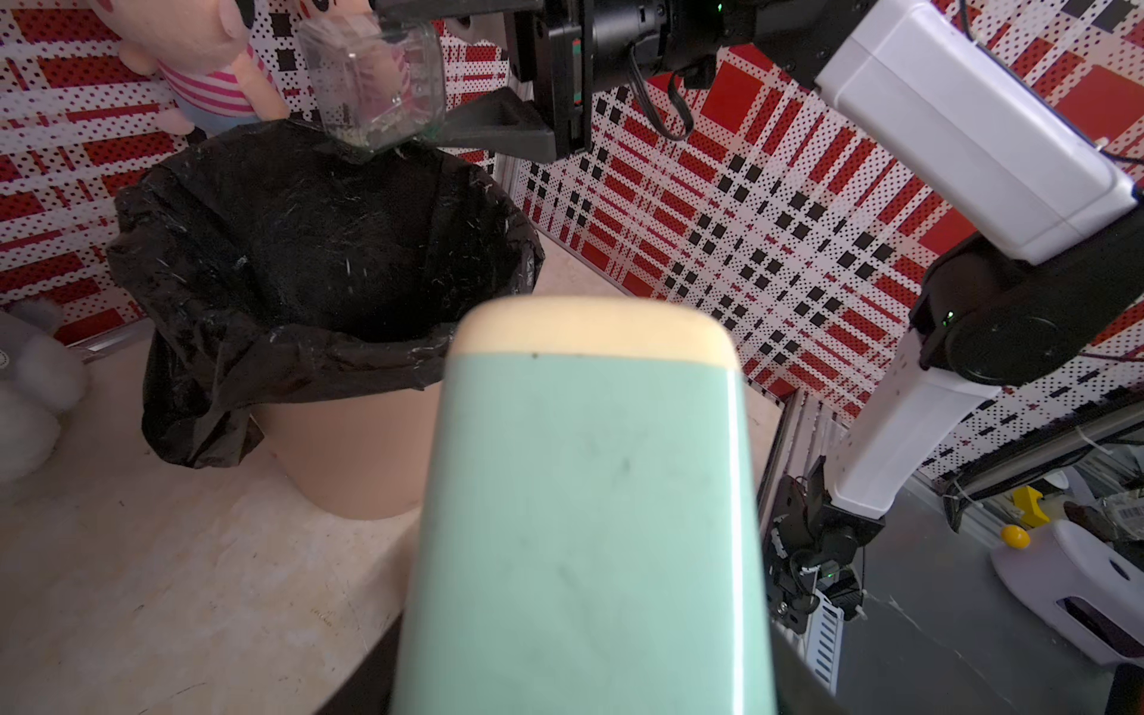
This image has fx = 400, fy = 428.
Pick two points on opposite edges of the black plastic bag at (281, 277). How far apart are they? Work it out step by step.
True span ≈ 23.1 cm
Edges: (156, 328), (500, 189)
Span in pixels = √((500 − 156)² + (328 − 189)²) = 371 px
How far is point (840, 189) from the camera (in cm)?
59.2
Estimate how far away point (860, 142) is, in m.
0.56
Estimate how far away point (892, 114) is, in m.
0.24
